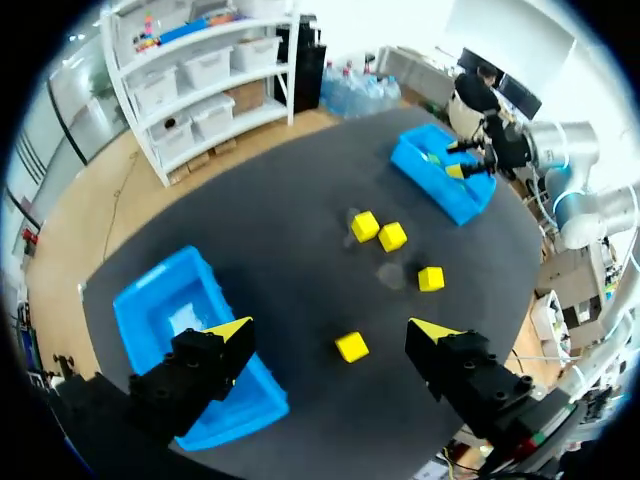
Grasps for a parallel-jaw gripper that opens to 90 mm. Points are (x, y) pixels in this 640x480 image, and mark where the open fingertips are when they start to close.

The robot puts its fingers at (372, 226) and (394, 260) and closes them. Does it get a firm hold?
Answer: No

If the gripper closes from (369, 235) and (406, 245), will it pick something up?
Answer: No

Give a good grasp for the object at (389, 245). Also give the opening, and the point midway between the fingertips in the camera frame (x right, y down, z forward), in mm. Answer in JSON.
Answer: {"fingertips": [[385, 224], [394, 255]], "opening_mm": 58, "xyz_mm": [100, -8, 341]}

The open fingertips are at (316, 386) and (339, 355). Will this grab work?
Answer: No

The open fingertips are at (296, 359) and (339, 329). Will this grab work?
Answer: No

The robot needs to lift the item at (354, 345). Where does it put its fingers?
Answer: [[332, 355], [365, 337]]

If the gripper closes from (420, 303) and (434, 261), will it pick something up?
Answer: Yes

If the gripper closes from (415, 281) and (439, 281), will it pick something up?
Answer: Yes

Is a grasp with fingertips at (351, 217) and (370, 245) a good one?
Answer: Yes

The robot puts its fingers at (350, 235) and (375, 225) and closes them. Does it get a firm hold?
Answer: Yes

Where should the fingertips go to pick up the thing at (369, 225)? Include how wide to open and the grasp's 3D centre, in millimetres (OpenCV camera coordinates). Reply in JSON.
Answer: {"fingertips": [[343, 238], [379, 219]], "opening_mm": 78, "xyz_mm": [54, -26, 342]}

